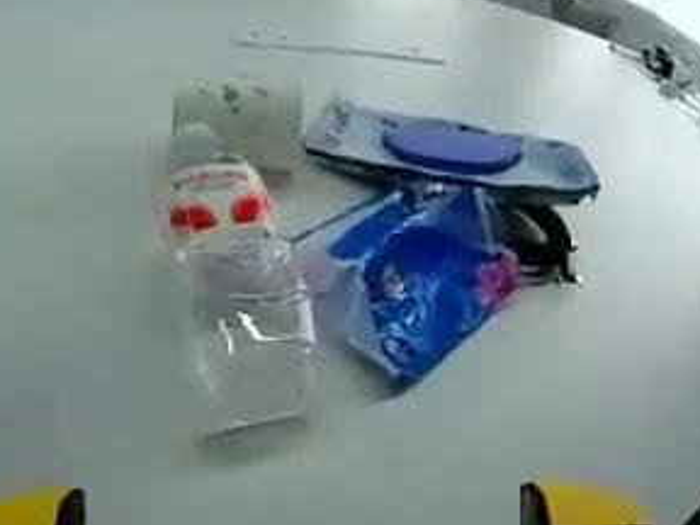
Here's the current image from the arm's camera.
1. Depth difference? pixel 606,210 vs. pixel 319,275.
20.7 cm.
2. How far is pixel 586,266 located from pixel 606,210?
12.2 cm.
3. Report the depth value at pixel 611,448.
24.6 cm.
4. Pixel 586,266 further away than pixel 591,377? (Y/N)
Y.
